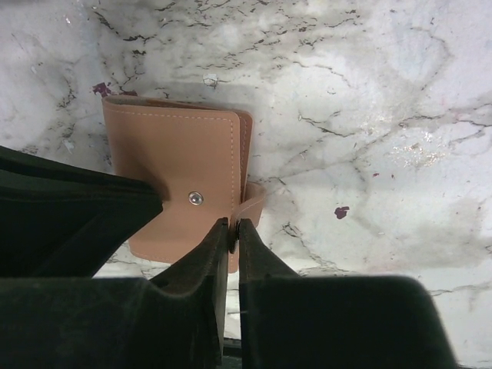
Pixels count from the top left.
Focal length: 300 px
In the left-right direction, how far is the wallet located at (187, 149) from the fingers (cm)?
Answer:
About 2.5 cm left, I think.
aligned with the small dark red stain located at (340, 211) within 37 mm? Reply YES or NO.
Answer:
NO.
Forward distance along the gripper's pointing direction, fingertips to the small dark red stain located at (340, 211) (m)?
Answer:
Estimated 0.023 m.
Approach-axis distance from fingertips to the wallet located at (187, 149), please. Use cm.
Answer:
About 3.1 cm.
